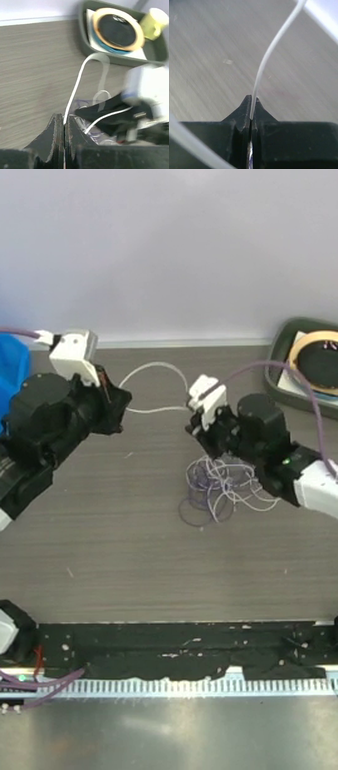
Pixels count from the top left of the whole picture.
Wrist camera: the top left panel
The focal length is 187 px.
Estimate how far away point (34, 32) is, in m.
0.619
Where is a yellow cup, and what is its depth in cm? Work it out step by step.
Position in the image: (154, 21)
Edges: (144, 16), (161, 30)
Size in the image = sqrt((161 - 144)^2 + (30 - 16)^2) = 22 px
Actual size: about 8.4 cm
Depth = focal length * actual size / size in the image = 187 * 8.4 / 22 = 71.4 cm
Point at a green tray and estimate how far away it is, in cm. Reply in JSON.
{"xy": [82, 17], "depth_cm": 65.9}
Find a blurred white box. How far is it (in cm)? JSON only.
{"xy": [150, 92], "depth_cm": 18.5}
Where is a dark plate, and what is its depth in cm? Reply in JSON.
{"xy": [118, 29], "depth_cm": 65.1}
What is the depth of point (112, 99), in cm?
28.1
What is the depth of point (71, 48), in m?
0.638
